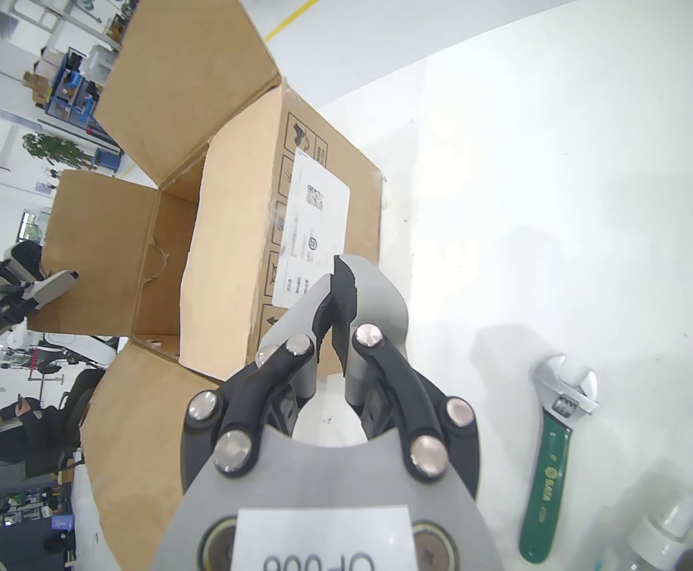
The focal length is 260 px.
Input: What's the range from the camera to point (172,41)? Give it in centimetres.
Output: About 18.9 centimetres.
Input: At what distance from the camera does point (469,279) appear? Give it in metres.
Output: Approximately 0.232 metres.
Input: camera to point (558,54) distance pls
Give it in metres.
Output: I'd say 0.208 metres.
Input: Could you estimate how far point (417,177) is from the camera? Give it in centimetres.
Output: 28.3 centimetres or so.
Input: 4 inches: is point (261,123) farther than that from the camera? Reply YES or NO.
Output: YES
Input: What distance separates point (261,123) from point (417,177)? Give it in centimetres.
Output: They're about 17.3 centimetres apart.
